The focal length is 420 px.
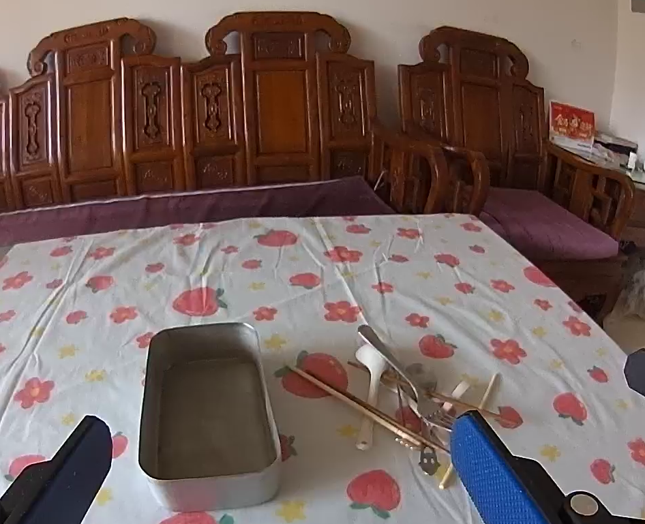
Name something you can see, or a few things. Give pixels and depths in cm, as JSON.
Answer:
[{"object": "empty metal tin", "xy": [207, 414], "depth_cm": 41.2}]

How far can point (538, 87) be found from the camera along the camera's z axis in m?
1.58

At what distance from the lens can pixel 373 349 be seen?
0.48 metres

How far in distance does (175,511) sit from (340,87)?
145.5cm

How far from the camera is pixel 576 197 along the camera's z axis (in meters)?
1.45

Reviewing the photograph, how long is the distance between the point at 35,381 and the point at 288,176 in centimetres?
119.5

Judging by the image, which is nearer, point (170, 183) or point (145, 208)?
point (145, 208)

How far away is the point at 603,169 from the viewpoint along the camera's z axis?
1.29 m

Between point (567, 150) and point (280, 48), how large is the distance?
4.080ft

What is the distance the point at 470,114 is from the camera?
156.4cm

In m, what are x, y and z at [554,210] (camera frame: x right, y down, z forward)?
(0.868, -0.205, 1.389)

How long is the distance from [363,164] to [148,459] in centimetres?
137.3

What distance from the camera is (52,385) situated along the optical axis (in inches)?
16.62

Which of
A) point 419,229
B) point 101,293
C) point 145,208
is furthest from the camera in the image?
point 145,208

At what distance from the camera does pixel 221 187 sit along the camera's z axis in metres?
1.46

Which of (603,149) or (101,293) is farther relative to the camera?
(603,149)

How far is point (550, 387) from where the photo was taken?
47.0 centimetres

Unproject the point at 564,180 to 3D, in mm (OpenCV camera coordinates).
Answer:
(1016, -358, 1524)
